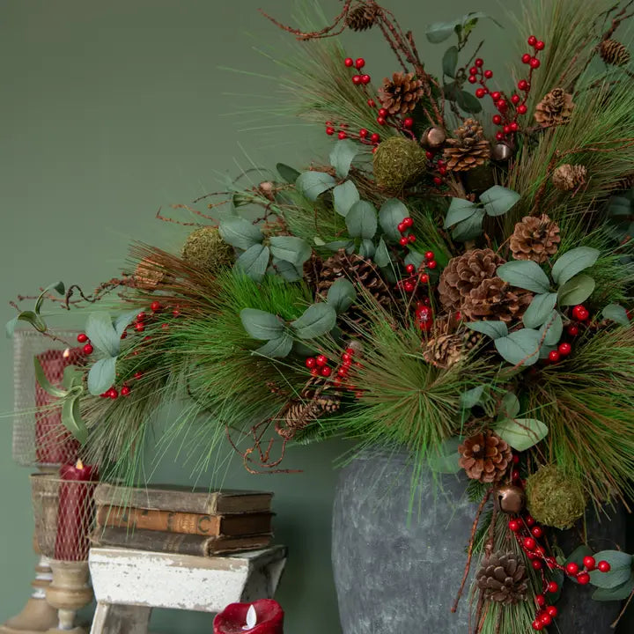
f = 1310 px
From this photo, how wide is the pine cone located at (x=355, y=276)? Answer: 0.3 ft
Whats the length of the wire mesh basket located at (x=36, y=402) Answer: 0.6 ft
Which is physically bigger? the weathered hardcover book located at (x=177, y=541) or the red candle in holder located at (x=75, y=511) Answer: the weathered hardcover book
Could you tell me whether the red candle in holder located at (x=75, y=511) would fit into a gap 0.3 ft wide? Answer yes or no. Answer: yes
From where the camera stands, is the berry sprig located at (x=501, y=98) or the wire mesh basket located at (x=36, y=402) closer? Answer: the berry sprig
